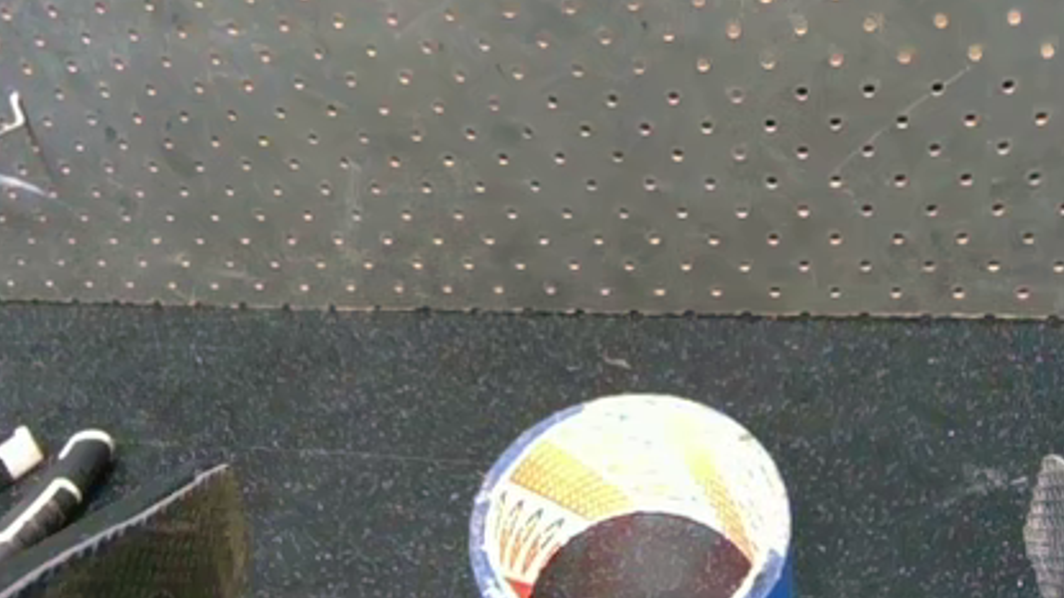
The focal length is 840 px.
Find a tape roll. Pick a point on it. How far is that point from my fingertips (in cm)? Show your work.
Where the fingertips would meet: at (641, 474), depth ≈ 9.9 cm
Tape roll: at (634, 460), depth ≈ 27.4 cm
Ahead = object depth − fingertip depth = 27.4 − 9.9 = 17.5 cm
Right of the fingertips ≈ -0.2 cm
Down from the fingertips ≈ 4.9 cm
Total distance = √(ahead² + right² + down²) = √(17.5² + (-0.2)² + 4.9²) = 18.2 cm
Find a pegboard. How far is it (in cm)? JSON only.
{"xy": [955, 32], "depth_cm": 30.7}
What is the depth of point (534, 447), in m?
0.249
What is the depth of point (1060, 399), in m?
0.312
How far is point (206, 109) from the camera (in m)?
0.386
